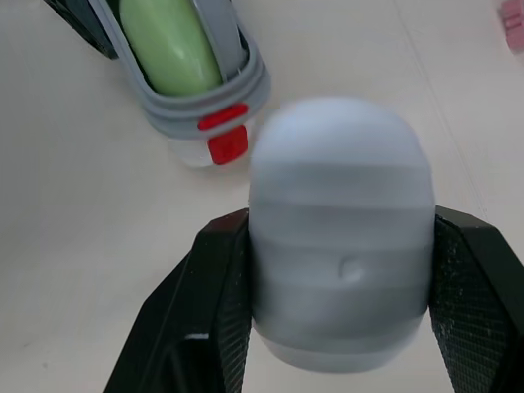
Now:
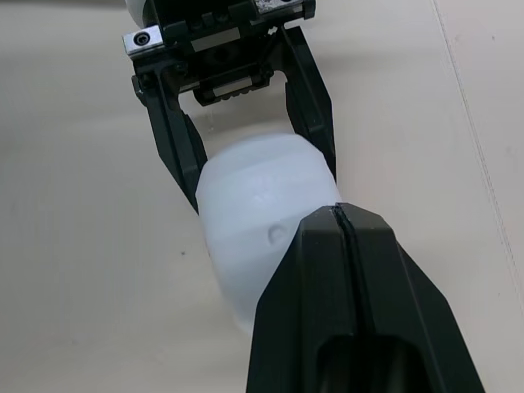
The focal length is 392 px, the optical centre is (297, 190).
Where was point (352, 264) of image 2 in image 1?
on the gripper
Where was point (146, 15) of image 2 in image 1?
out of view
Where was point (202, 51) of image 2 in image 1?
out of view
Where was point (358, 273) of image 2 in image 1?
on the gripper
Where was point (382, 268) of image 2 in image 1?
on the gripper
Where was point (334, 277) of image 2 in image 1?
on the gripper
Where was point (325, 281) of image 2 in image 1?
on the gripper
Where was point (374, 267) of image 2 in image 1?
on the gripper
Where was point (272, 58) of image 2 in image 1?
out of view
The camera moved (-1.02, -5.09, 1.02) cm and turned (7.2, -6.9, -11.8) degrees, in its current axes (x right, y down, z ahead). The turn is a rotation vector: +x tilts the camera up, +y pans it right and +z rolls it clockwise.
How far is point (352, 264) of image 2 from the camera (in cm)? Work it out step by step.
Same point in image 1: it moves with the camera, so can't triangulate
Depth ≈ 6.8 cm
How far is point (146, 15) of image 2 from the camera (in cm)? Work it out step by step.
Same point in image 1: out of view, so can't triangulate
Depth ≈ 16.3 cm
